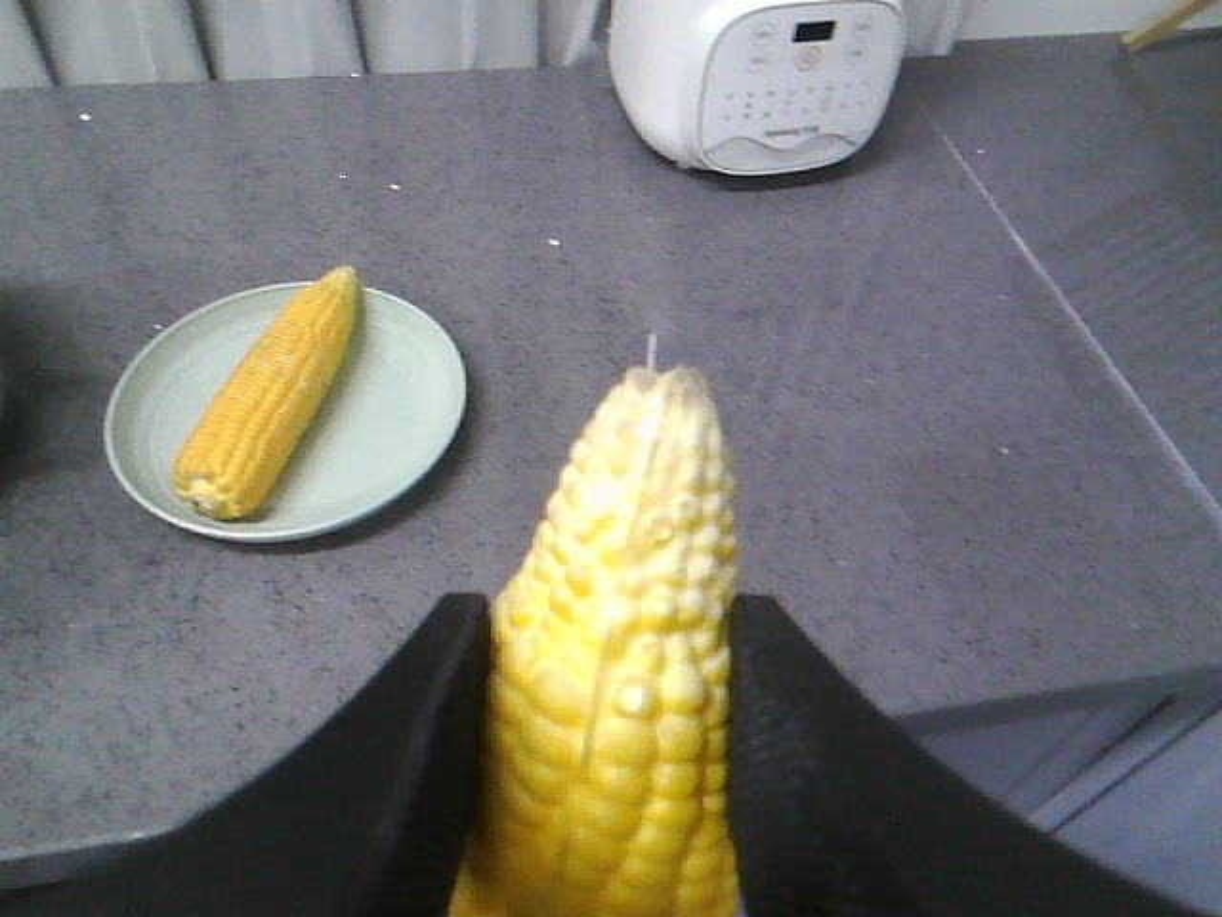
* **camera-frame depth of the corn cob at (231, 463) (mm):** 494
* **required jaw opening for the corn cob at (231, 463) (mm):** 47
